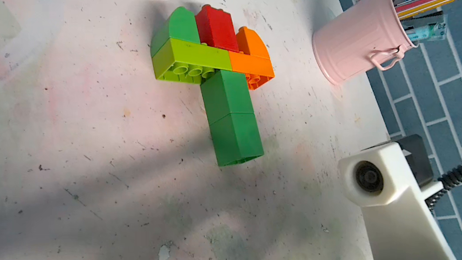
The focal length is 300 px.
Question: Reading the image from right to left, which do you come to first, the green brick @ (226, 97) or the pink cup?
Answer: the pink cup

Question: If a cursor that belongs on the pink cup sat on the green brick @ (226, 97) instead, which way would it be off, right or left?
Answer: left

